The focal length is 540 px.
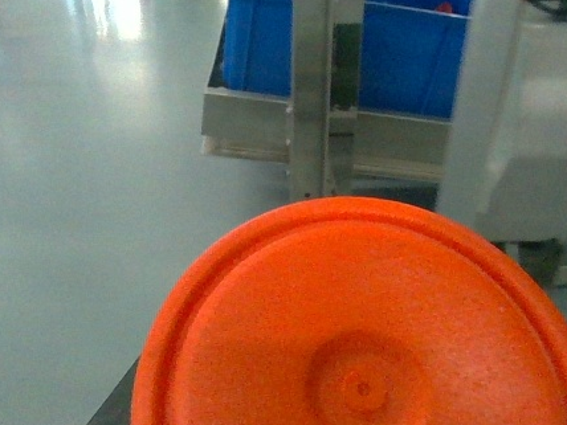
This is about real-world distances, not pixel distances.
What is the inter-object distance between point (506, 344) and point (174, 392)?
0.133 ft

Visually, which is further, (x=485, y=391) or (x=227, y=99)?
(x=227, y=99)

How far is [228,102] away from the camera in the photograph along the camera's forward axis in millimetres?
789

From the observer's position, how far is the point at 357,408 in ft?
0.210

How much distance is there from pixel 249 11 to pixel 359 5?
211mm

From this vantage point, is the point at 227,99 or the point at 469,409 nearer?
the point at 469,409

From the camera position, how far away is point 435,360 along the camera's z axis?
0.065 meters

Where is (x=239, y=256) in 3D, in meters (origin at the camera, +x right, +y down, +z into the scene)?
(-0.006, 0.005, 0.067)

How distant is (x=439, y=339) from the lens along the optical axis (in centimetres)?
6.5

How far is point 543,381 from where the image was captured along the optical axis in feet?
0.212

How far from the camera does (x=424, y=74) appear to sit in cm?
83.2

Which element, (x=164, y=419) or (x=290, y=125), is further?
(x=290, y=125)

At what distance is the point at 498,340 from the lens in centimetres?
6.5

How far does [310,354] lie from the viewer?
0.064 m

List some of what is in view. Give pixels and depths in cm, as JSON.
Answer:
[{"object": "orange round lid", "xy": [368, 376], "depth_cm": 6.4}]

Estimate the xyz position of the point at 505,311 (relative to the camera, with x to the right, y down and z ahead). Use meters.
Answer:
(0.027, 0.012, 0.066)
